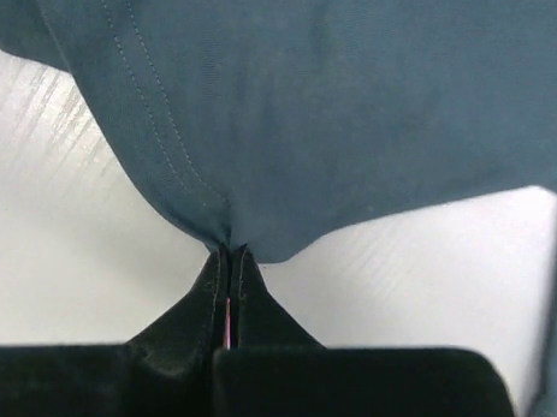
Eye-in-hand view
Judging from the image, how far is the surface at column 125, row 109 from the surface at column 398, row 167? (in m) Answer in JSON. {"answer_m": 0.090}
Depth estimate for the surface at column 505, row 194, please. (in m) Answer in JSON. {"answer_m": 0.166}
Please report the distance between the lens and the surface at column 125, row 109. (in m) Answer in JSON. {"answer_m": 0.144}
